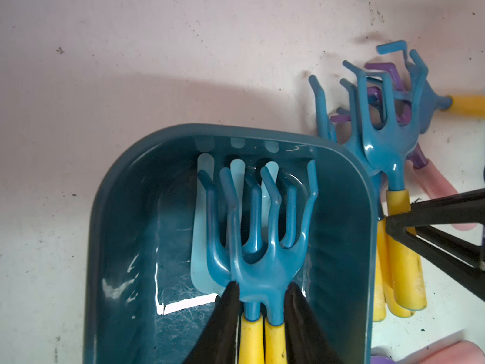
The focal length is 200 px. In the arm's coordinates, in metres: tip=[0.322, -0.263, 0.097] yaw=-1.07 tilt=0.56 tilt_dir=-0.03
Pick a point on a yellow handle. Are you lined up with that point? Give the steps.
Yellow handle: at (408, 284)
Where the gripper would land: (241, 259)
Offset right in the picture ~ 0.145 m
Offset up in the picture ~ -0.035 m
Picture right, in the arm's axes = (cos(yaw), sin(yaw)) = (cos(-1.07), sin(-1.07)) = (0.480, -0.877)
Picture up, in the arm's axes = (-sin(yaw), cos(yaw)) = (0.877, 0.480)
Move = offset right * picture right + offset up * picture up = 0.145 * (0.480, -0.877) + (-0.035) * (0.877, 0.480) = (0.039, -0.144) m
New position = tip + move = (0.322, -0.263) + (0.039, -0.144) = (0.361, -0.407) m
Distance to move = sqrt(0.039**2 + (-0.144)**2) = 0.149 m
Lined up (within 0.02 m)? 0.149 >= 0.02, so no
